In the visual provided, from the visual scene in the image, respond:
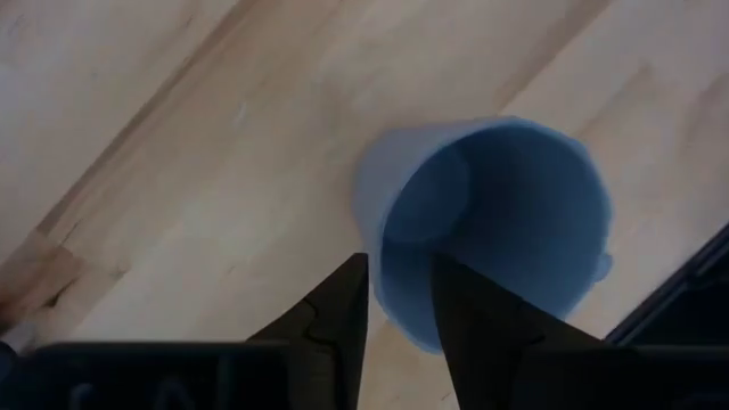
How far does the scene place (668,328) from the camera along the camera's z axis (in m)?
0.289

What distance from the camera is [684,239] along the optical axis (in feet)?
0.914

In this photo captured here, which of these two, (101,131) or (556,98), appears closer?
(101,131)

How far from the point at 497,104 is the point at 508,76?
0.016 m

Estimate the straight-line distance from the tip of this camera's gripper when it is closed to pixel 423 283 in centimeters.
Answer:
5.7

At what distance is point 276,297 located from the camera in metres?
0.224

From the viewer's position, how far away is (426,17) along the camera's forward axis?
0.627 feet

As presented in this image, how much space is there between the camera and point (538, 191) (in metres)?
0.153

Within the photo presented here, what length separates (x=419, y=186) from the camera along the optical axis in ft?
0.681

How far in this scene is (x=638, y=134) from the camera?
0.787 ft

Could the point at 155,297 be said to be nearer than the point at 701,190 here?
Yes

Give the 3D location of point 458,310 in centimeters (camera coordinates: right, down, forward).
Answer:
(2.0, 2.2, 7.9)

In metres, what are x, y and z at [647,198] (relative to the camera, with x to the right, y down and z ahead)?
(0.198, -0.007, 0.258)

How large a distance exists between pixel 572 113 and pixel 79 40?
0.264 m

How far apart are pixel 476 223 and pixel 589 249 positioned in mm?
70

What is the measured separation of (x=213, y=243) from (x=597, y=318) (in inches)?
11.25

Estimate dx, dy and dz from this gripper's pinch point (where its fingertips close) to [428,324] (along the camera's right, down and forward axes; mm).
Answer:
(12, 22, 22)

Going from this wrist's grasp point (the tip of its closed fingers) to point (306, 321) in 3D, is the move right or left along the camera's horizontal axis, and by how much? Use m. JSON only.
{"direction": "left", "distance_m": 0.021}

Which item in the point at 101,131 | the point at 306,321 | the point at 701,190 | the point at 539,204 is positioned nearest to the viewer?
the point at 306,321

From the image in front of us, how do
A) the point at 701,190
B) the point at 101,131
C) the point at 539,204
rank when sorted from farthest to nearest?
the point at 701,190 → the point at 101,131 → the point at 539,204

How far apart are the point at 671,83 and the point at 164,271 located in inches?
12.98

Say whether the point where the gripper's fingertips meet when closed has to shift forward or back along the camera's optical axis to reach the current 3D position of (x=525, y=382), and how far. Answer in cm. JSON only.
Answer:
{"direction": "back", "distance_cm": 5.5}

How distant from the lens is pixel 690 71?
0.764 feet

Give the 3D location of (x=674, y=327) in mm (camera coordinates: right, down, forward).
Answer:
(245, 95, 290)

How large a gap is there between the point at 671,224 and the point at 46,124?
1.292 feet

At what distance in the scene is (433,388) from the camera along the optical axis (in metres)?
0.274
